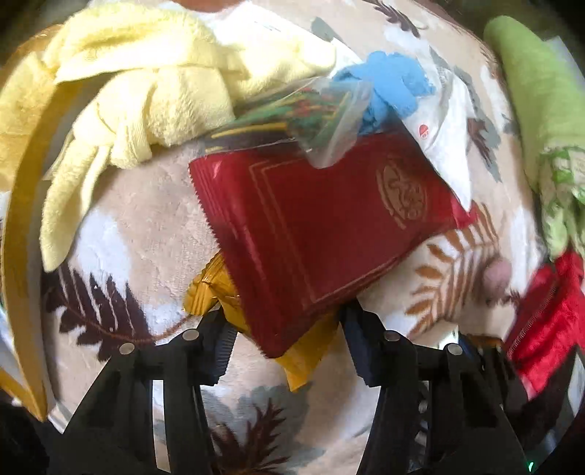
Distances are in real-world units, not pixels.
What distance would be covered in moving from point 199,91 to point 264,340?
10.6 cm

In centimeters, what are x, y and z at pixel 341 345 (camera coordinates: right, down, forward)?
(3.2, 6.6, 12.7)

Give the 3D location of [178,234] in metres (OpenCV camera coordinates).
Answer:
(-0.054, -0.003, 0.100)

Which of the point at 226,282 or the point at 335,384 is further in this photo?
the point at 335,384

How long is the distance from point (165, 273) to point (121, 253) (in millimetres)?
27

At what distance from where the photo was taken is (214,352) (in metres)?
0.07

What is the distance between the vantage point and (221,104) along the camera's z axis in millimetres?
84

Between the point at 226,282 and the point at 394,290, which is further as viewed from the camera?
the point at 394,290

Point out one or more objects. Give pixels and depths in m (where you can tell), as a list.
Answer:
- red packet (322, 234)
- yellow towel (146, 84)
- blue cloth (391, 88)
- yellow packet (307, 354): 0.096 m

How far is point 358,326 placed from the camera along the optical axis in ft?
0.27

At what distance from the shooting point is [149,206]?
9.6 cm

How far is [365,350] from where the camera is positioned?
71 mm

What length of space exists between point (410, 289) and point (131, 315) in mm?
174

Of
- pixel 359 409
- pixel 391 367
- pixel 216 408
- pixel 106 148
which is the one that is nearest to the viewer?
pixel 391 367

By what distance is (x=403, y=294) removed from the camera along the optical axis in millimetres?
134

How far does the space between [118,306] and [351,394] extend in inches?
6.40

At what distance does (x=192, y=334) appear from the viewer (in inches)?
2.88

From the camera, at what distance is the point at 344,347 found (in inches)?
5.03
